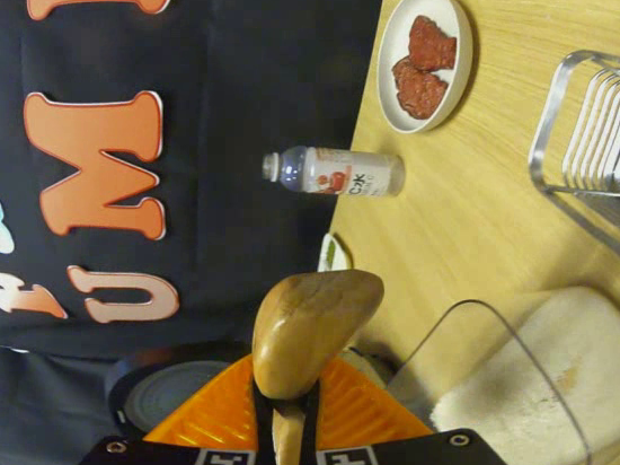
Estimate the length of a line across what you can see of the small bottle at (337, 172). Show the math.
Actual span ≈ 18.2 cm
Edge pixels: (262, 165), (402, 178)
Span in the image = √((402 - 262)² + (178 - 165)²) = 141 px
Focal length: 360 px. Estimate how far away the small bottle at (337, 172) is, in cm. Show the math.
Distance = focal length · actual span / span in the image = 360 · 18.2 / 141 = 46.5 cm
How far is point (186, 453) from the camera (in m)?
0.061
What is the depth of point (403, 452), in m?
0.061
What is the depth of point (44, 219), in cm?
71.1
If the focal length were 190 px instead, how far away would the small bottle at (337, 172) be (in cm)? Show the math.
Distance = focal length · actual span / span in the image = 190 · 18.2 / 141 = 24.5 cm
